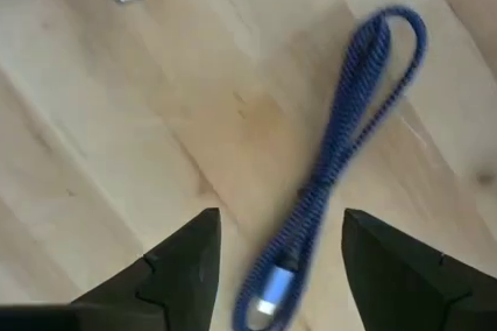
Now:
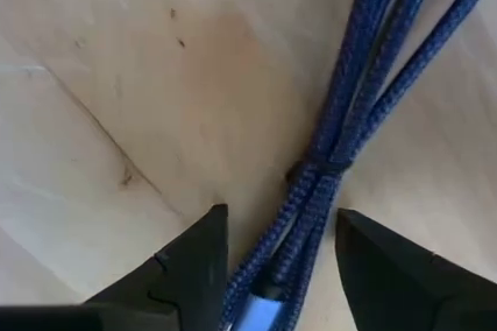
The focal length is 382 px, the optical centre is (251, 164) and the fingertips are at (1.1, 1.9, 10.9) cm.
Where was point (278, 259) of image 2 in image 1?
[292, 242]
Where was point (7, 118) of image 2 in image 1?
[139, 149]
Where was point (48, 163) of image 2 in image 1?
[158, 178]
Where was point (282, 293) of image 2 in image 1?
[294, 266]
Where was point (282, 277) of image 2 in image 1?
[294, 255]
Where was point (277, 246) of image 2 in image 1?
[292, 234]
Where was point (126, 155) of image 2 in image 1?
[203, 176]
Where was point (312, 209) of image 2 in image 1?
[314, 210]
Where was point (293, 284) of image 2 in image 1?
[300, 261]
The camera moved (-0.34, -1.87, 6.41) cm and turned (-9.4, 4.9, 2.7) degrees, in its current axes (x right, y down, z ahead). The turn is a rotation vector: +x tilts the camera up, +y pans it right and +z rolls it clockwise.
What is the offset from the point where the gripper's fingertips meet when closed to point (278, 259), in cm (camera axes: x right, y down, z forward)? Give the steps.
Same point in image 1: (292, 242)
Lens distortion: small
With the camera's turn undone = (292, 242) rotated by (9.4, -4.9, -2.7) degrees = (261, 177)
Disparity in y = 177 - 259 = -82 px
Pixels from centre = 177 - 164 = 13 px
Depth = (focal length × move down - pixels from centre × move ahead) / disparity = (382 × (-1.87) - 13 × 6.41) / (-82) = (-714.34 - 83.33) / (-82) = -797.67 / (-82) = 9.7 cm
Right of the camera = (x - centre x) × depth / focal length = (278 - 251) × 9.7 / 382 = 0.7 cm
Down from the camera = (y - centre y) × depth / focal length = (259 - 164) × 9.7 / 382 = 2.4 cm
From the fingertips = (right, down, depth) - fingertips = (0.7, 2.4, 9.7) - (1.1, 1.9, 10.9) = (-0.4, 0.5, -1.2) cm
If I closed now, would that point be between the fingertips? yes
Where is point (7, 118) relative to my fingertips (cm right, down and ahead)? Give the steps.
Same point in image 1: (139, 149)
Lens distortion: small
With the camera's turn undone = (139, 149) rotated by (9.4, -4.9, -2.7) degrees = (98, 90)
Disparity in x = 98 - 7 = 91 px
Pixels from centre = 98 - 251 = -153 px
Depth = (focal length × move right - pixels from centre × move ahead) / disparity = (382 × (-0.34) - (-153) × 6.41) / 91 = (-129.88 - (-980.73)) / 91 = 850.85 / 91 = 9.3 cm
Right of the camera = (x - centre x) × depth / focal length = (7 - 251) × 9.3 / 382 = -5.9 cm
Down from the camera = (y - centre y) × depth / focal length = (118 - 164) × 9.3 / 382 = -1.1 cm
From the fingertips = (right, down, depth) - fingertips = (-5.9, -1.1, 9.3) - (1.1, 1.9, 10.9) = (-7.0, -3.0, -1.6) cm
If I closed now, would that point be between the fingertips? no
